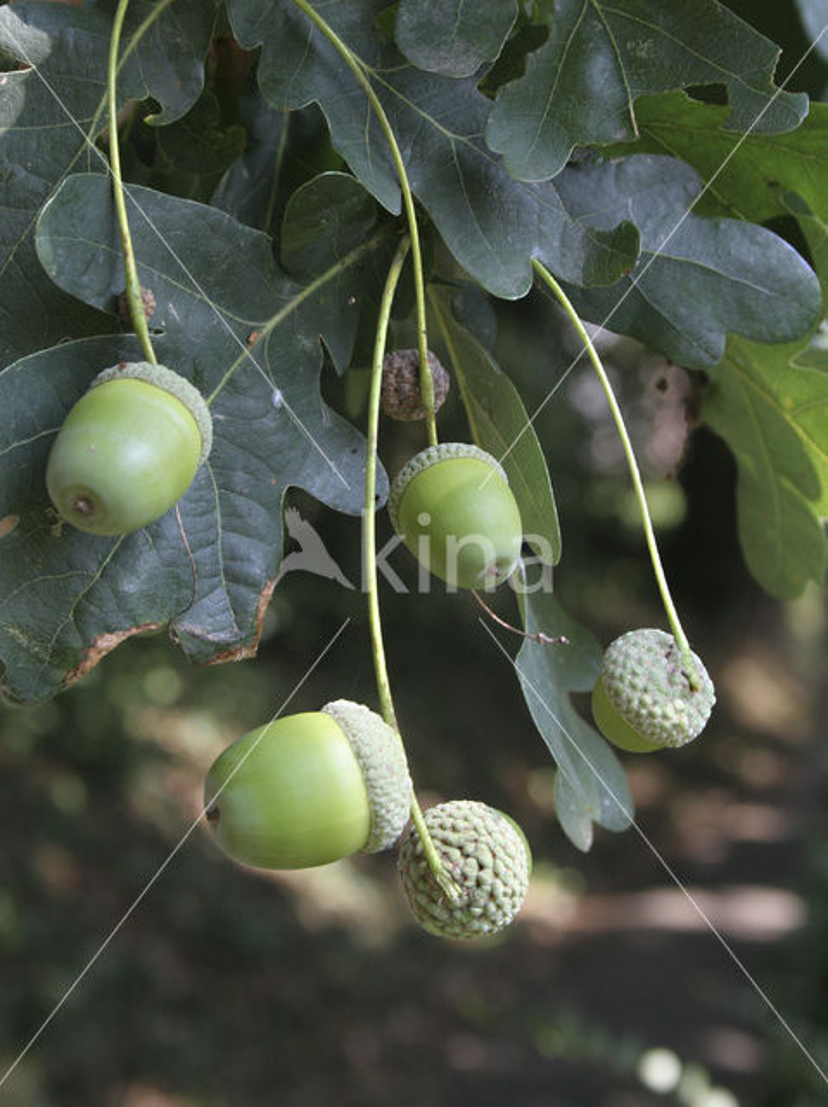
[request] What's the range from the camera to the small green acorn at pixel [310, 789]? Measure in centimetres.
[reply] About 21.4 cm.
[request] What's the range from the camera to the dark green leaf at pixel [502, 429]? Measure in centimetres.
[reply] About 26.2 cm.
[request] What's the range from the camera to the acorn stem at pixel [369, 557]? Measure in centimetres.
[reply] About 22.6 cm.
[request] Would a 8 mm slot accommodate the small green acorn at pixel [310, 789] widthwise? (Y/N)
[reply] N.
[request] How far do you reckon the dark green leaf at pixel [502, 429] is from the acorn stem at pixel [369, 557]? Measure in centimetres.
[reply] Approximately 4.5 cm.
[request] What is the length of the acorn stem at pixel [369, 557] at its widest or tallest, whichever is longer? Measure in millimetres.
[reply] Around 84 mm, longest side.
